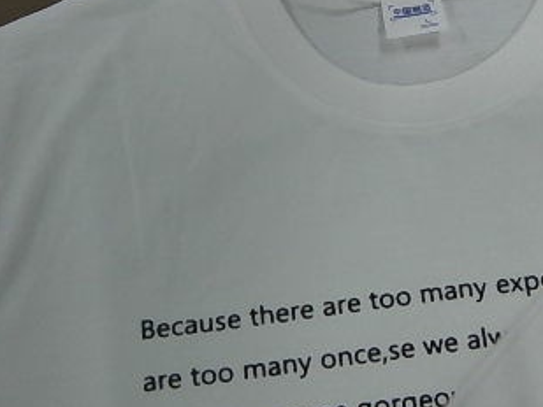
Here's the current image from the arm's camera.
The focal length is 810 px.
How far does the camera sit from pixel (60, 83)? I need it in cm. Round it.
41 cm

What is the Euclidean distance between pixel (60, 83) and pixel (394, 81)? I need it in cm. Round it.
17 cm

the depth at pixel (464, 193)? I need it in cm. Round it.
38 cm

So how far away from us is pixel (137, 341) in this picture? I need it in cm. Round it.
38 cm

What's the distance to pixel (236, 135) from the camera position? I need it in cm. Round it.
40 cm

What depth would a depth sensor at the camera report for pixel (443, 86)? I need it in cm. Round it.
39 cm

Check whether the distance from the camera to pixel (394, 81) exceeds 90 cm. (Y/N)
N

